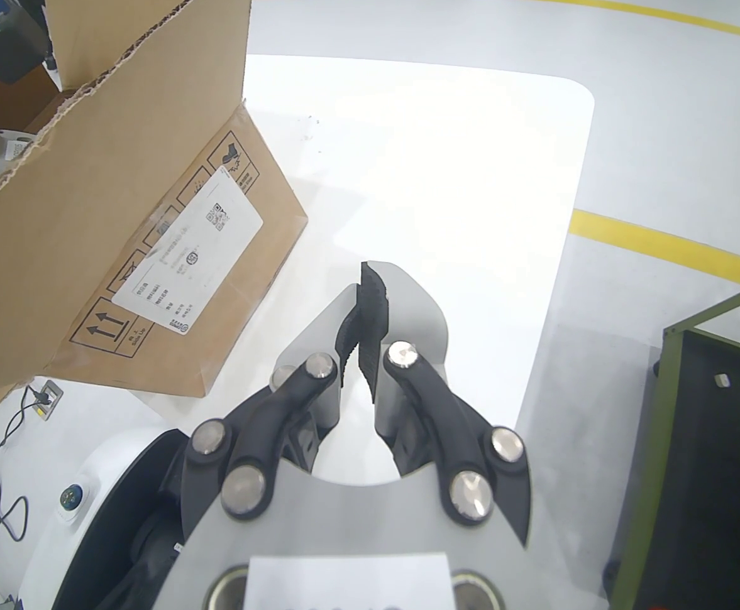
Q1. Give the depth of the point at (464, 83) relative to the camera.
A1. Approx. 406 mm.

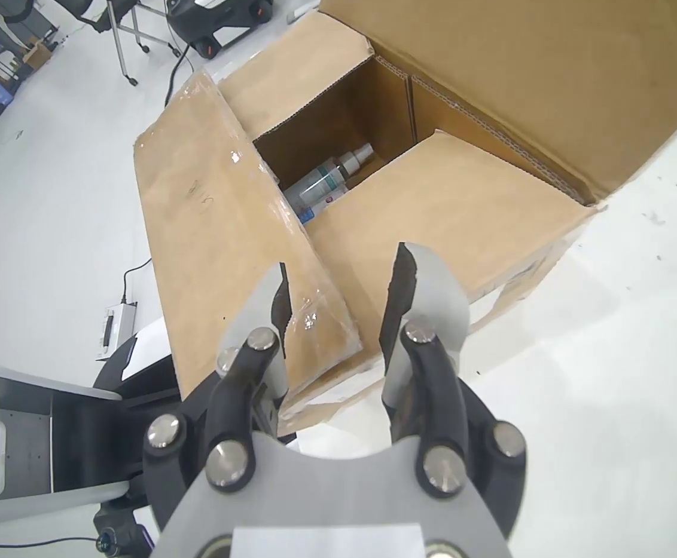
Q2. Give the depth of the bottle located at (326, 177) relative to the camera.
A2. Approx. 306 mm.

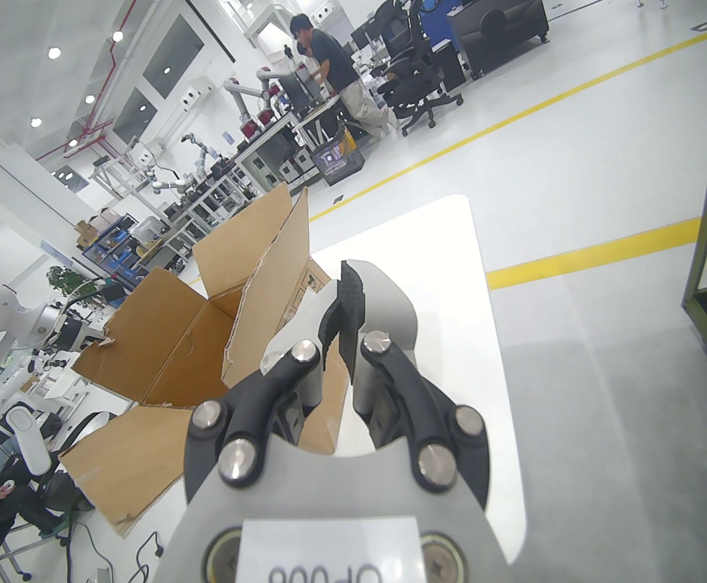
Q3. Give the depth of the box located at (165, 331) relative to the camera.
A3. Approx. 491 mm.

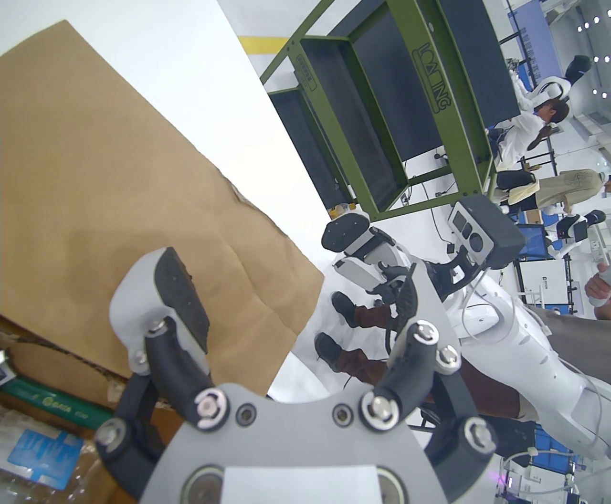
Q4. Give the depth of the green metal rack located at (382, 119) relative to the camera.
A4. Approx. 968 mm.

